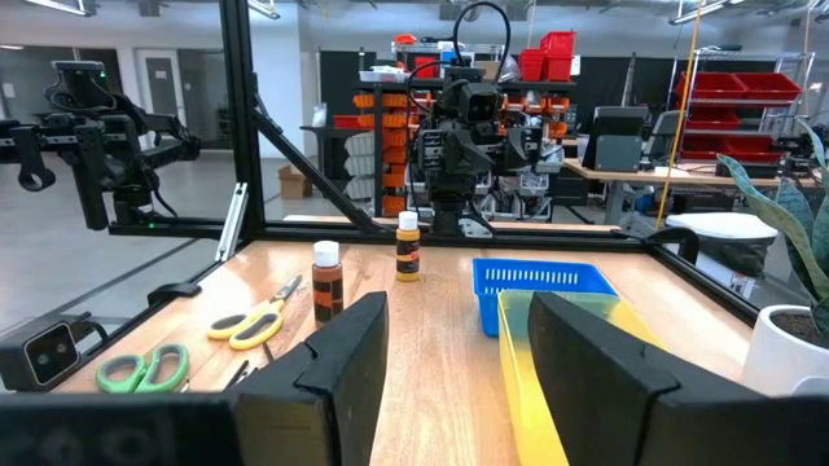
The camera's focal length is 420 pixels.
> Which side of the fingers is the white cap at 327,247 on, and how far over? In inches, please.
left 4.3in
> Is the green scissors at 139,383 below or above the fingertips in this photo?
below
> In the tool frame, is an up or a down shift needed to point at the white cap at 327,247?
down
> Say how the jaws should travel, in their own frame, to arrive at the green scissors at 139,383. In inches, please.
left 10.2in / down 7.8in / forward 8.1in
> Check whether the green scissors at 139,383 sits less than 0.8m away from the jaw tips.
yes
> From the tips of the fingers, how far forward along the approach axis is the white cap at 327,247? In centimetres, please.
32.7cm
